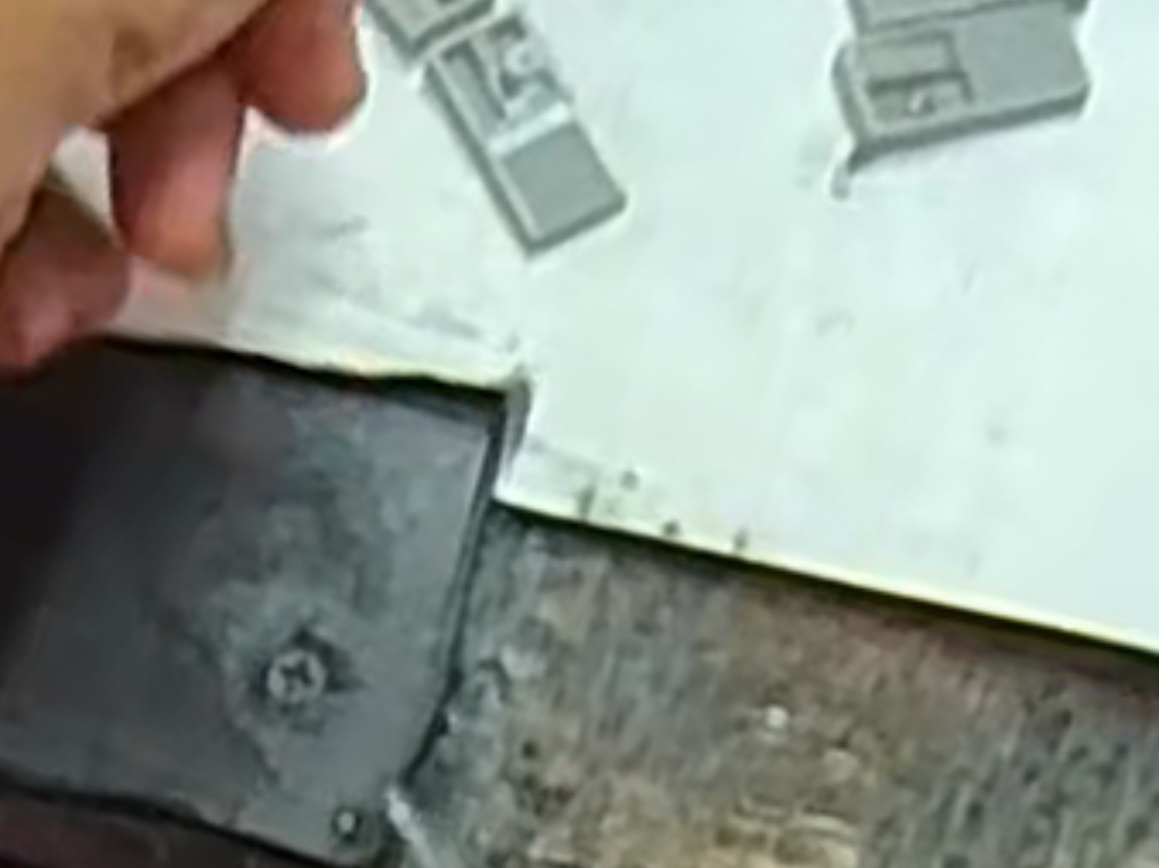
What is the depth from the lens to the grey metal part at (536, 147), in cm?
31.4
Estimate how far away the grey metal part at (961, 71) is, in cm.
31.2
